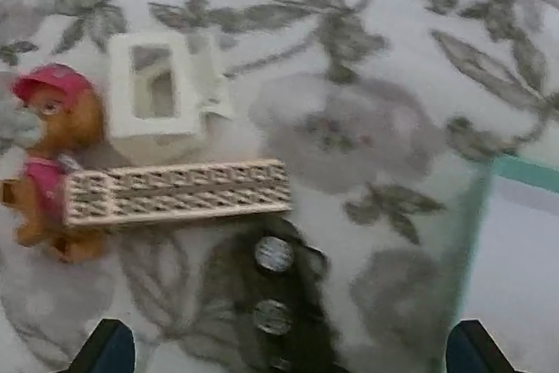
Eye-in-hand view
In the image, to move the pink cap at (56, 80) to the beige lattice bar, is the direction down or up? down
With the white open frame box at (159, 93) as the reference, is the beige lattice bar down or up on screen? down
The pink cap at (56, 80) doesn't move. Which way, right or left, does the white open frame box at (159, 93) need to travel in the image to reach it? left
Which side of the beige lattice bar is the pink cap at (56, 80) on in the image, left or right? left
